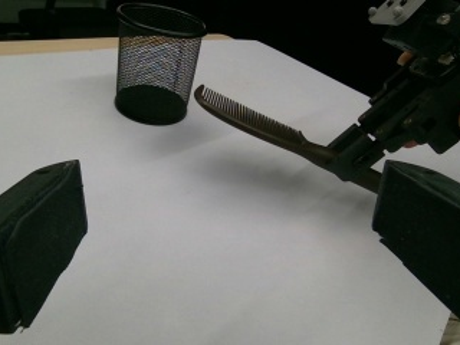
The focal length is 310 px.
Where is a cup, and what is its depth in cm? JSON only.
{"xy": [155, 65], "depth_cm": 29.3}
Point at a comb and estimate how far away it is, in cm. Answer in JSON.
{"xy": [256, 125], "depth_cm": 26.0}
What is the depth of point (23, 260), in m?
0.062
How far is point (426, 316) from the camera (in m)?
0.222
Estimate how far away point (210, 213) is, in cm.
25.3
